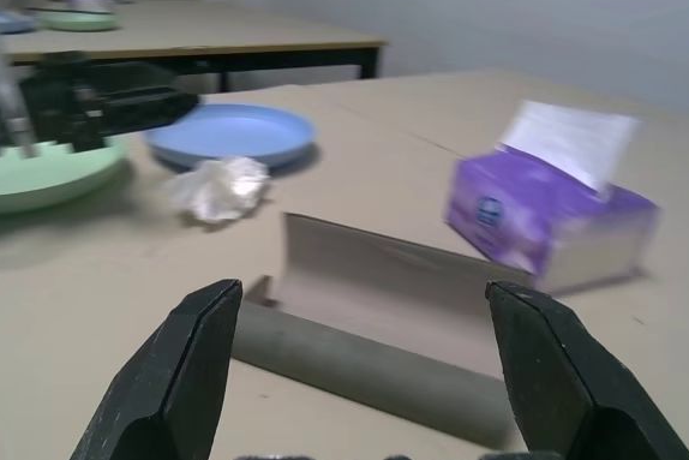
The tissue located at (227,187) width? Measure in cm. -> 5.1
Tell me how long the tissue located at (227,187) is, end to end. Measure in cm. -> 8.6
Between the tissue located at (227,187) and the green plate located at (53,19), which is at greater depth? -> green plate
